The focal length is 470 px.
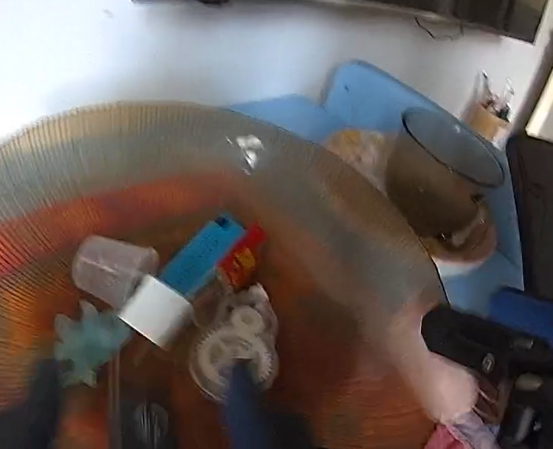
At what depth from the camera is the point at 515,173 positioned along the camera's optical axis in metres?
0.269

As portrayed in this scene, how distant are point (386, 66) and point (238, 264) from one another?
0.516 meters

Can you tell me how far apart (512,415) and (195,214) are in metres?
0.261

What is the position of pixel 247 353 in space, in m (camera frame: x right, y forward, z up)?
(-0.014, 0.246, -0.068)

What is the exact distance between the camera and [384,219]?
11.42 inches

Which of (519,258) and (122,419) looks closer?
(122,419)

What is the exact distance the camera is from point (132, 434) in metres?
0.093

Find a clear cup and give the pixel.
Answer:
[111,267]

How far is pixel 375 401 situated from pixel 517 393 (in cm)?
13.9

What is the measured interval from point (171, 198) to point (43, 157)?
95mm

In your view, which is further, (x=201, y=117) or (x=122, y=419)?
(x=201, y=117)

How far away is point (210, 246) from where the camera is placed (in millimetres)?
289

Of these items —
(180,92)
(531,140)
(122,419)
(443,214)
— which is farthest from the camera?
(180,92)

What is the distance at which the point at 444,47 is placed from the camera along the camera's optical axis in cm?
79.1

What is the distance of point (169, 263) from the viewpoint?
272mm

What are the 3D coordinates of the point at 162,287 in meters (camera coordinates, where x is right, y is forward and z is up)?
(-0.057, 0.231, -0.032)

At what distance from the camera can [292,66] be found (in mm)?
528

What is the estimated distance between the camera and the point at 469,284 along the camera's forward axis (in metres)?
0.389
